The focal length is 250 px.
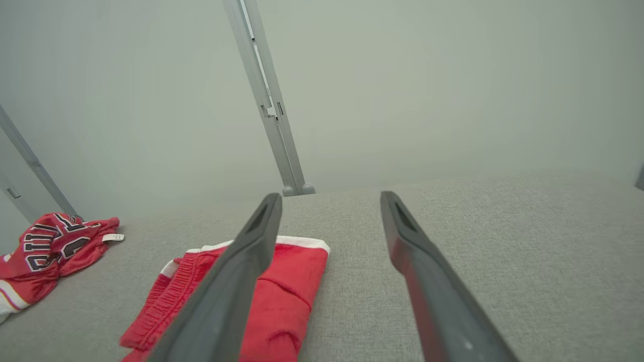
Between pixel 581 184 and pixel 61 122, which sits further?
pixel 61 122

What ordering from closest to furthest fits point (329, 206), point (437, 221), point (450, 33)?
point (437, 221) < point (329, 206) < point (450, 33)

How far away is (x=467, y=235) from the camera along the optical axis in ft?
0.957

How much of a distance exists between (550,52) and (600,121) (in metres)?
0.225

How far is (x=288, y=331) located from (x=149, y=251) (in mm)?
326

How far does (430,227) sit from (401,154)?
0.412m

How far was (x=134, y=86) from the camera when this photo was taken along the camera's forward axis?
72.9 cm

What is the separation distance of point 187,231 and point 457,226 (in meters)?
0.424

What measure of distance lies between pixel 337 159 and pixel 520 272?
0.543 m

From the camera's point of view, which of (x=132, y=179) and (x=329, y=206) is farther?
(x=132, y=179)

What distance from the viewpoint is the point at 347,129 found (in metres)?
0.690

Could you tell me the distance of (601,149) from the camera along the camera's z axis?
0.601 meters

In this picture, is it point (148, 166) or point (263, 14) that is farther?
point (148, 166)

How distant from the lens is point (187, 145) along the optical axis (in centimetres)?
79.4

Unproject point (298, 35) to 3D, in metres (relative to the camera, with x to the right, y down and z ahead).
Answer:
(-0.060, -0.354, 0.601)

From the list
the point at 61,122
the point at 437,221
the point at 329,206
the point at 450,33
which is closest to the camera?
the point at 437,221

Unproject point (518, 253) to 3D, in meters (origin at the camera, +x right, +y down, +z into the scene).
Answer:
(0.203, 0.076, 0.254)

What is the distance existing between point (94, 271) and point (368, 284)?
0.431m

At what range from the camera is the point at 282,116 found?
27.70 inches

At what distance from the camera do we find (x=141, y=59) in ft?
2.250

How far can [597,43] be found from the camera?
1.664ft

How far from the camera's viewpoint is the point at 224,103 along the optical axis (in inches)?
27.99

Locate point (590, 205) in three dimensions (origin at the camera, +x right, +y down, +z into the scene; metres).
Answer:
(0.335, 0.032, 0.299)
